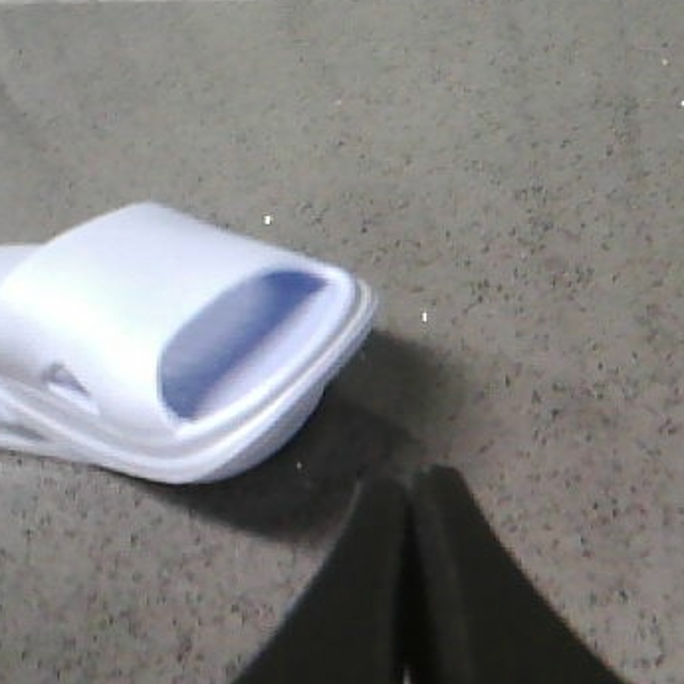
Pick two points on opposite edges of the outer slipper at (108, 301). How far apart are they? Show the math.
Real size ≈ 9.0 cm
Endpoints: (76, 458), (129, 206)
Size in pixels = √((129 − 76)² + (458 − 206)²) = 258 px
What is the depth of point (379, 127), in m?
0.53
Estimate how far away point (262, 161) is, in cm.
53.2
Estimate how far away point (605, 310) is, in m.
0.38
